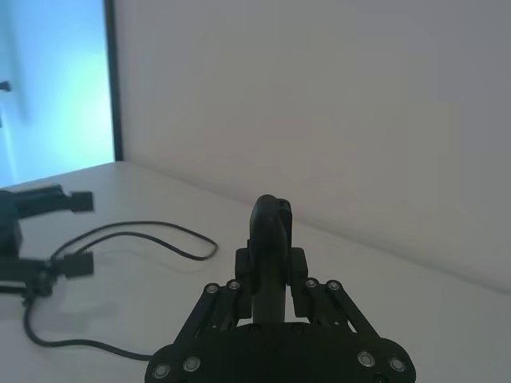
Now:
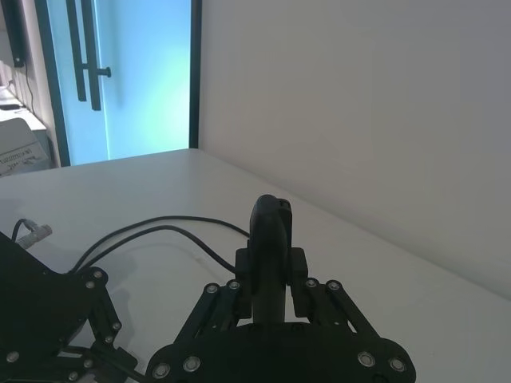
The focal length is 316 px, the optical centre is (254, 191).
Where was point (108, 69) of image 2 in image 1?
[6, 83]
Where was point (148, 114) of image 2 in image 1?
[61, 131]
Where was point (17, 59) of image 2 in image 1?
out of view
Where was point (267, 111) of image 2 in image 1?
[185, 124]
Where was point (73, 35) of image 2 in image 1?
out of view
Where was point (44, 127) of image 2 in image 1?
out of view
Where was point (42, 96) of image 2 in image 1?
out of view
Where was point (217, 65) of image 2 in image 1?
[134, 84]
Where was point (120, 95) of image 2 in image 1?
[22, 112]
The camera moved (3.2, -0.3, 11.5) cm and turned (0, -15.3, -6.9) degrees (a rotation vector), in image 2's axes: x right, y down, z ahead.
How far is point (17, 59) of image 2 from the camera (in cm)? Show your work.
Match in image 1: out of view, so can't triangulate
Depth by eye ≈ 176.5 cm
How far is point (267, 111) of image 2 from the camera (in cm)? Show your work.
Match in image 1: (185, 124)
Lens distortion: small
Corrected for the turn = (185, 124) rotated by (0, 15.3, 6.9) degrees = (279, 123)
Shift in x = 279 - 267 = 12 px
Pixels from centre = 279 - 254 = 25 px
Depth = (focal length · move right - pixels from centre · move ahead) / shift = (316 · 3.2 - 25 · 11.5) / 12 = (1011.2 - 287.5) / 12 = 723.7 / 12 = 60.3 cm
